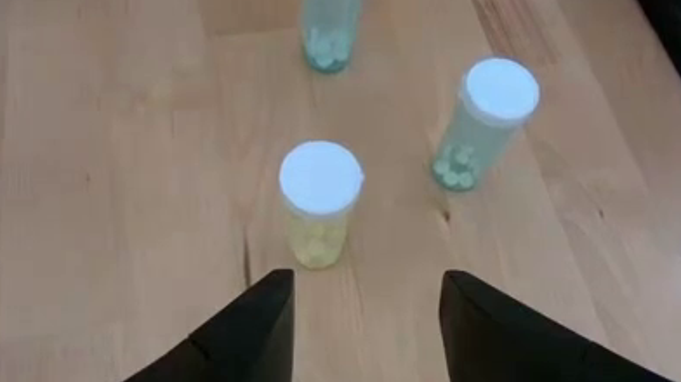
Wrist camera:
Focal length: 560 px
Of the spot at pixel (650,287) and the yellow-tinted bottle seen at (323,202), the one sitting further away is the spot at pixel (650,287).
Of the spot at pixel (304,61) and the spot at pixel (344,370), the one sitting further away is the spot at pixel (304,61).
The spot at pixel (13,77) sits 26.7 cm from the camera.
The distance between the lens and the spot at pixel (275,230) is 24.5 cm.
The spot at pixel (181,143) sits 26.0 cm from the camera.
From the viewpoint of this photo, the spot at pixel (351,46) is 27.9 cm away.
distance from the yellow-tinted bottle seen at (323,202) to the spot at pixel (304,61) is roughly 12.9 cm
